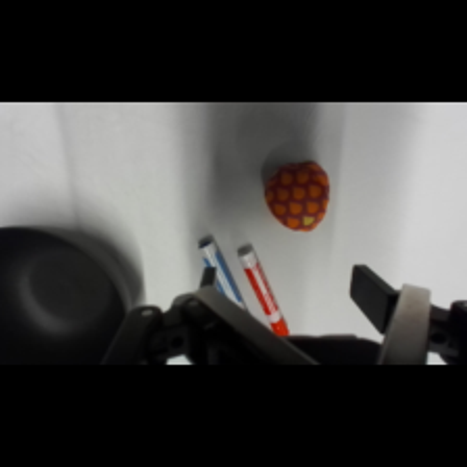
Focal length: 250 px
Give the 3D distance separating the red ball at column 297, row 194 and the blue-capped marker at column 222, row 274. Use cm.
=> 11.9 cm.
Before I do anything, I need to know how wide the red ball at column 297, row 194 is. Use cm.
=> 5.3 cm.
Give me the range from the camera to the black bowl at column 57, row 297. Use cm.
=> 28.9 cm.
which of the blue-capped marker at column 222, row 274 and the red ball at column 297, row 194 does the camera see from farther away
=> The blue-capped marker.
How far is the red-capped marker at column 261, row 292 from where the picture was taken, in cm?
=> 28.4 cm.
